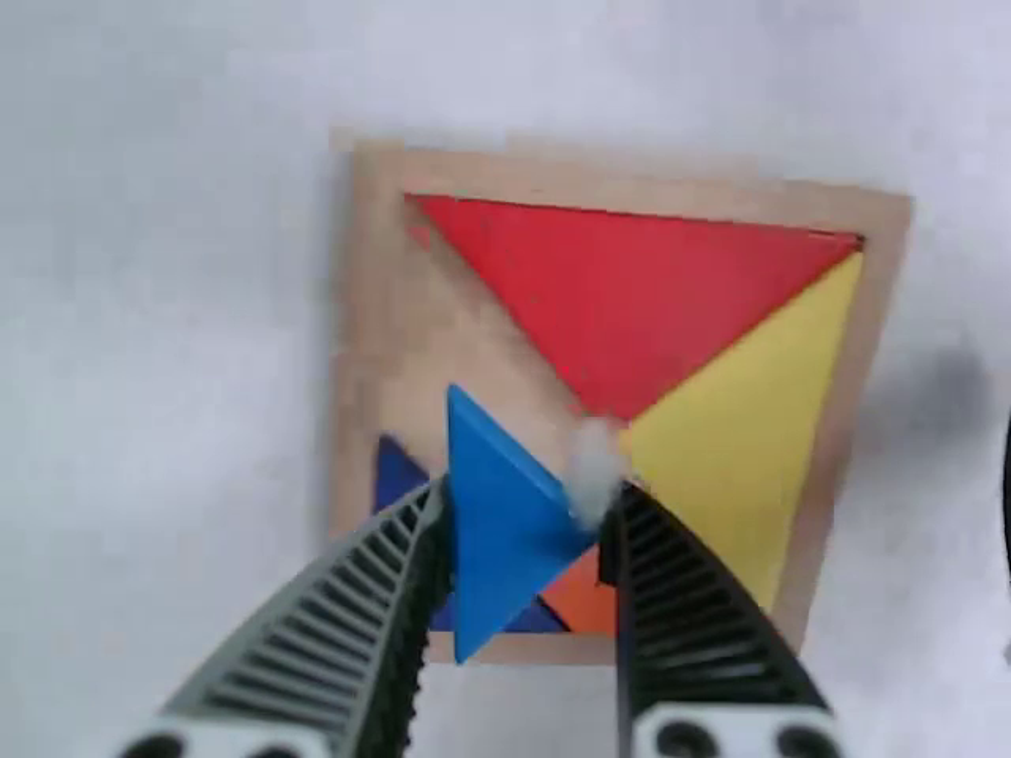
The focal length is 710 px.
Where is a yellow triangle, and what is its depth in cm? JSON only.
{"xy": [721, 449], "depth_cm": 16.9}
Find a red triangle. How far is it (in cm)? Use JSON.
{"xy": [626, 299], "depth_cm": 15.9}
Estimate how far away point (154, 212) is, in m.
0.153
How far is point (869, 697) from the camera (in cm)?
19.9
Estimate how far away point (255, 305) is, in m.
0.160
